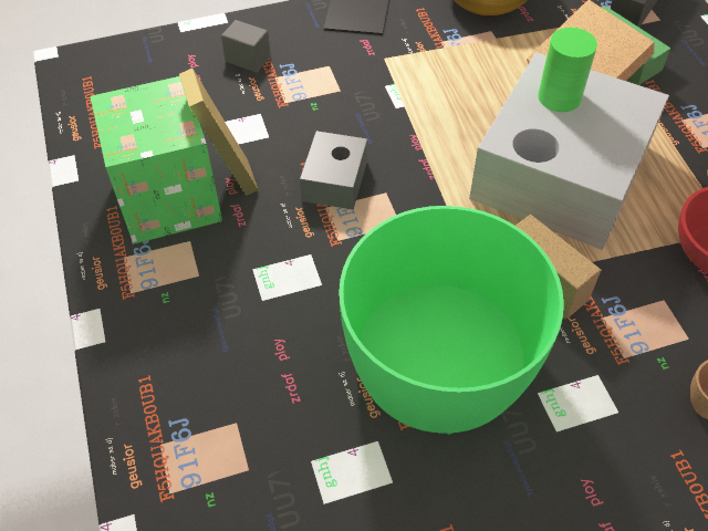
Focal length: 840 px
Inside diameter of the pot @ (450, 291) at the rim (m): 0.169
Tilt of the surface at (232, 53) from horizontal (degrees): 90
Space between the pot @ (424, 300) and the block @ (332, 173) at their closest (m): 0.103
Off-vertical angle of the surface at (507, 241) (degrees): 3
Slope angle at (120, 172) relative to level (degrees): 90
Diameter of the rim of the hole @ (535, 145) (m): 0.044
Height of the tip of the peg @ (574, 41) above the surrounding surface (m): 0.068
